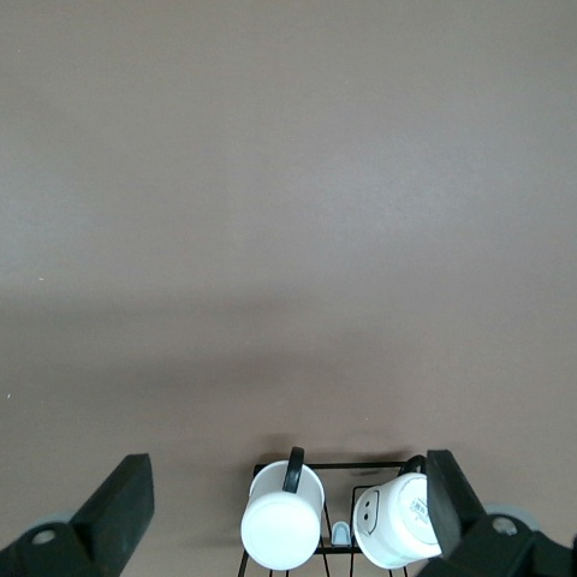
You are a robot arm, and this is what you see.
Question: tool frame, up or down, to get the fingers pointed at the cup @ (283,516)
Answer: down

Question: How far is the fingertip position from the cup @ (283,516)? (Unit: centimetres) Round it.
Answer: 39

